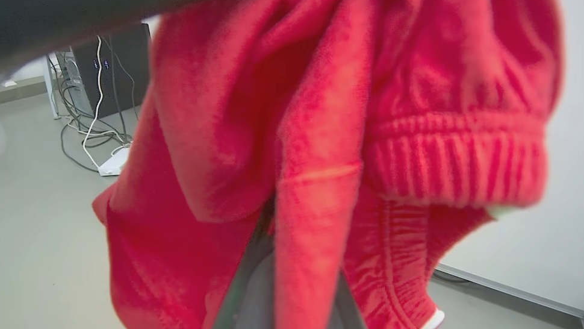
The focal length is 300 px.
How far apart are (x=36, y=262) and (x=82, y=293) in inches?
8.14

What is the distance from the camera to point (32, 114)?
1593mm

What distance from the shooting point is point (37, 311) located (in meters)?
0.598

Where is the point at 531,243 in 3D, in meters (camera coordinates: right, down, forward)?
(0.435, 0.143, 0.513)

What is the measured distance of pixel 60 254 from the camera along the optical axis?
74.8 centimetres

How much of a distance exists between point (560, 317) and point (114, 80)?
6.003 feet

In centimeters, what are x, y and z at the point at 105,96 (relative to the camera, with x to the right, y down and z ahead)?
(-91.9, -33.7, 145.1)

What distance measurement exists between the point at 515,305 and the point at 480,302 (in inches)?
3.00

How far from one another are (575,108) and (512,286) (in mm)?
360

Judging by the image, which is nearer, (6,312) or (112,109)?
(6,312)

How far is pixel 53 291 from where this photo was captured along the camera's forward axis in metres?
0.646

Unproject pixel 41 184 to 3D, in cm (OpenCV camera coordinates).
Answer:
(-93.2, 7.2, 106.1)

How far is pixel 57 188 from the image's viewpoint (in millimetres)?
1033

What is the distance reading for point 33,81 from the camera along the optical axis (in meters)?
1.704

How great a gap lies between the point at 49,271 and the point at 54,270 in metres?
0.013

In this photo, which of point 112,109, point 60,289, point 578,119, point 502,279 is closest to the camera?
point 578,119

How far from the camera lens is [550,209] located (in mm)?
478

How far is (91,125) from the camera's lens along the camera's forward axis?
146.5 cm

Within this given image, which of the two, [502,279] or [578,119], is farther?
[502,279]

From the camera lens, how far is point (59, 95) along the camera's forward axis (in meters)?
1.557

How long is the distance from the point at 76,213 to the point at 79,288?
340mm

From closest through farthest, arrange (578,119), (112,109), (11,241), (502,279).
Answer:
(578,119), (502,279), (11,241), (112,109)

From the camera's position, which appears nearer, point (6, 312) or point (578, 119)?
point (578, 119)
